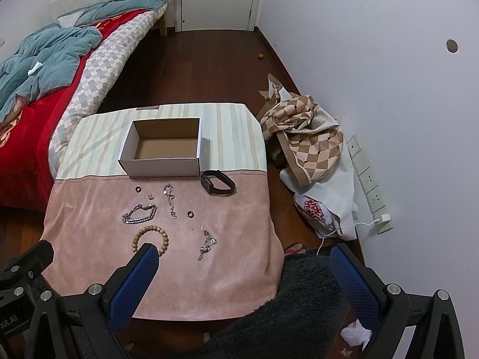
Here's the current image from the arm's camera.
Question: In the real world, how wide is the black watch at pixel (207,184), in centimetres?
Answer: 7.1 centimetres

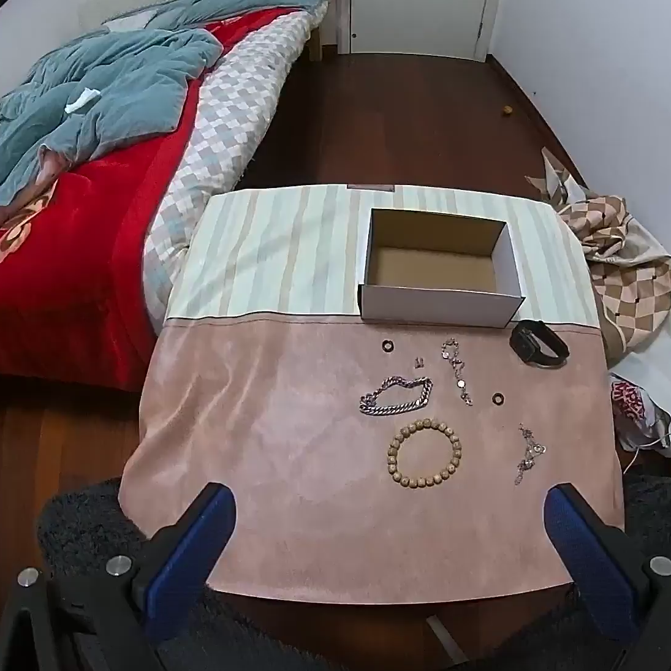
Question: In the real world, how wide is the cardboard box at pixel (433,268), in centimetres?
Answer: 18.8 centimetres

